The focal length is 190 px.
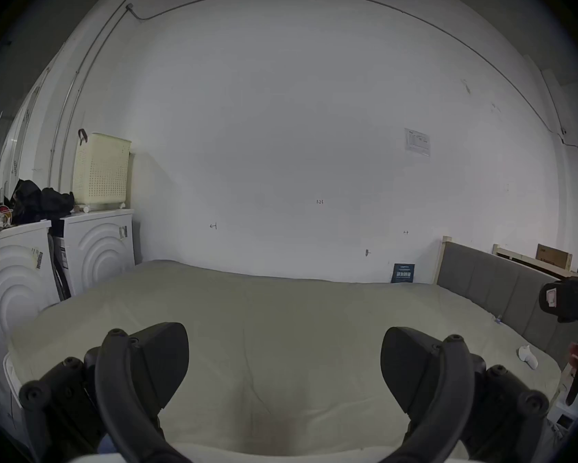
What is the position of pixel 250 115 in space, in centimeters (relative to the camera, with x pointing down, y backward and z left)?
(-74.7, -109.2, 24.6)

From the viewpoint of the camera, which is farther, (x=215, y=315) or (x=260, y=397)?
(x=215, y=315)

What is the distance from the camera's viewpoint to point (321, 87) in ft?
3.47

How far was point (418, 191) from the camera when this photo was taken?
44.58 inches

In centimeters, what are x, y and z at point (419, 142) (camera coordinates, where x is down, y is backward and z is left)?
(-63.6, -108.7, -91.7)

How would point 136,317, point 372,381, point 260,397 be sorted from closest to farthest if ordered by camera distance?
point 260,397, point 372,381, point 136,317

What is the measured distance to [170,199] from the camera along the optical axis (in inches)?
46.03

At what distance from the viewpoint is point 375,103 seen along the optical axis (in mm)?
1061

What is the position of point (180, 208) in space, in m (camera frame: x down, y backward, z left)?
(-0.160, -1.175, 0.729)

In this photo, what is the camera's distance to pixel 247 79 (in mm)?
1052

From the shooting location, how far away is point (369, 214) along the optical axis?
1.16 metres

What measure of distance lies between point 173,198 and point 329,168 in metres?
1.04

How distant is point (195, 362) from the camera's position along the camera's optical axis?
1.309 feet

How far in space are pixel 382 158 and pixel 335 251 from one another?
67.8 centimetres

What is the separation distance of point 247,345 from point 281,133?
44.18 inches

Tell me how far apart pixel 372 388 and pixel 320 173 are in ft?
3.54

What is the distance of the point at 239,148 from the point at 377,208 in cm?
94.6

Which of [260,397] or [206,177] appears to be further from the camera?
[206,177]

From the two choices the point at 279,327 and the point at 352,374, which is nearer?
the point at 352,374

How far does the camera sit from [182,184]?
3.791ft

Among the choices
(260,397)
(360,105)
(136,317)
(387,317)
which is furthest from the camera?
(360,105)

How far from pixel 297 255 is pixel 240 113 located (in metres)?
0.99

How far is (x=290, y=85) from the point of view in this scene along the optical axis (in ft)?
3.47
